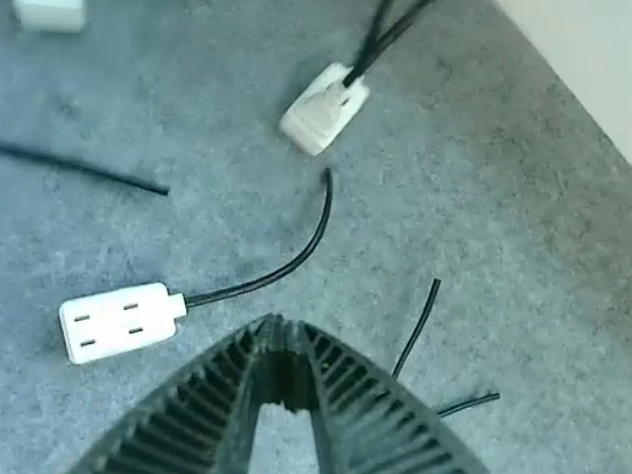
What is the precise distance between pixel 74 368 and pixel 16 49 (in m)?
0.164

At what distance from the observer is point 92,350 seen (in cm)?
26.1

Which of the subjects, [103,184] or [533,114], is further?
[533,114]

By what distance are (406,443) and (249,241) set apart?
0.744 ft

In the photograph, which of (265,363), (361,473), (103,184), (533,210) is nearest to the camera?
(361,473)

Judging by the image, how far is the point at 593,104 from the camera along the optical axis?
0.367m

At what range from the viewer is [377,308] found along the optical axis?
32.4 cm

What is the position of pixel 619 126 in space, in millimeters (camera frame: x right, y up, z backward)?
(202, 73, -364)

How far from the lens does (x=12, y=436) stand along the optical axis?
10.46 inches

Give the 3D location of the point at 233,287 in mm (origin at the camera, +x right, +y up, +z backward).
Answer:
(-45, -27, -300)

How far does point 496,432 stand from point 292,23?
27.6 centimetres

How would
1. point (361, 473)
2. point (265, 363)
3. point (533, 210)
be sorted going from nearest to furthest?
1. point (361, 473)
2. point (265, 363)
3. point (533, 210)

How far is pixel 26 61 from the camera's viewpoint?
0.288 m

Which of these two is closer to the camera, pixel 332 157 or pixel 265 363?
pixel 265 363

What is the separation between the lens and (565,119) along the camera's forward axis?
374mm

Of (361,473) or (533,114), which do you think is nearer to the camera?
(361,473)

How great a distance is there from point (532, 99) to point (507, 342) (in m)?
0.162

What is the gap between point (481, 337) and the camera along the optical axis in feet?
1.103

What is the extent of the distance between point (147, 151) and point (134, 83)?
38mm

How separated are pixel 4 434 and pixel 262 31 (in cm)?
25.2

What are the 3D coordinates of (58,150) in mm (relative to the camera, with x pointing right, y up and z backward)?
(-131, 44, -286)

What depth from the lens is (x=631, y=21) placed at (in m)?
0.314

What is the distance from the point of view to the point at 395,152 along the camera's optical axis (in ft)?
1.111
